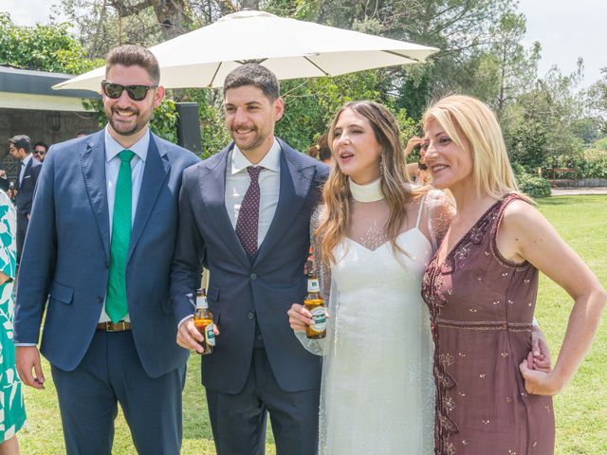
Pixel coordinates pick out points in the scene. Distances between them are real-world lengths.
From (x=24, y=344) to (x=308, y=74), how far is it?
560 centimetres

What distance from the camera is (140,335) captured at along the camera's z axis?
3.07 meters

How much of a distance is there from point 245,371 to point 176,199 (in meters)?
0.94

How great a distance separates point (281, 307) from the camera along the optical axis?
122 inches

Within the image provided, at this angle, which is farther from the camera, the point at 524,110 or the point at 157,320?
the point at 524,110

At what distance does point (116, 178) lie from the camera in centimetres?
316

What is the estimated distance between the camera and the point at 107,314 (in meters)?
3.09

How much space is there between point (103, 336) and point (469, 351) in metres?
1.75

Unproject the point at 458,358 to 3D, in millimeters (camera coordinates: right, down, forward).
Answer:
(646, 547, 2604)

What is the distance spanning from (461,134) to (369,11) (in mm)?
28269

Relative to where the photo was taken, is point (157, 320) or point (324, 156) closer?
point (157, 320)

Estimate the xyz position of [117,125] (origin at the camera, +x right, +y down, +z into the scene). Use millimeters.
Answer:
(-927, -507, 3109)

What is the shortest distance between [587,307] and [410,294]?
816 millimetres

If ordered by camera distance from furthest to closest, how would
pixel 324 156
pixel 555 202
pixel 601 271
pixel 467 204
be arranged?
1. pixel 555 202
2. pixel 601 271
3. pixel 324 156
4. pixel 467 204

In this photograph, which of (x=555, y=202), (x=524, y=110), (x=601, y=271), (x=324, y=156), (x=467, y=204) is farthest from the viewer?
(x=524, y=110)

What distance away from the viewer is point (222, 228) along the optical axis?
307cm

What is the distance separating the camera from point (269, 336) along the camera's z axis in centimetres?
309

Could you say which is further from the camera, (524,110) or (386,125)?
(524,110)

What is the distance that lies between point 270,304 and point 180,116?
616 centimetres

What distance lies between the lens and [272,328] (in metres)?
3.09

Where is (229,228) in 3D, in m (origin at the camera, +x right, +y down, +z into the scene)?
(-0.36, 0.01, 3.06)

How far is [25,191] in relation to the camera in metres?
10.9

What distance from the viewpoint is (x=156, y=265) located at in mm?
3111
